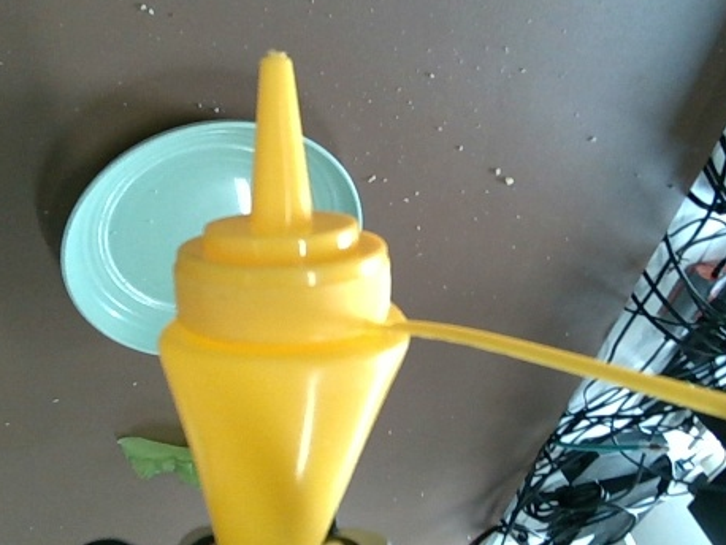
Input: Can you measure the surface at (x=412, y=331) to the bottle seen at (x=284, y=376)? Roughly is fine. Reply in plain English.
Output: About 20cm apart.
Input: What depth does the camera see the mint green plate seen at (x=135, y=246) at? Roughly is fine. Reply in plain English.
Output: About 40cm from the camera.
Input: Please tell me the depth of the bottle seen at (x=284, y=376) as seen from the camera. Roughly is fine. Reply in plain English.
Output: 10cm, roughly.
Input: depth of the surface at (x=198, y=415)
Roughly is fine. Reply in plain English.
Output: Its depth is about 11cm.
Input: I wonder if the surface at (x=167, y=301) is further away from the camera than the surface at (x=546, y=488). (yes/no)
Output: No
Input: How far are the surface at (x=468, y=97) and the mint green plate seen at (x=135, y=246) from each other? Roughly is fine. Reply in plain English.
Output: 25cm
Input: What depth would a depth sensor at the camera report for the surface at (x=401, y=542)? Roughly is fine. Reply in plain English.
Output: It's roughly 96cm from the lens.
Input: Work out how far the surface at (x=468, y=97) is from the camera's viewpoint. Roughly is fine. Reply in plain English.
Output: Depth: 43cm.
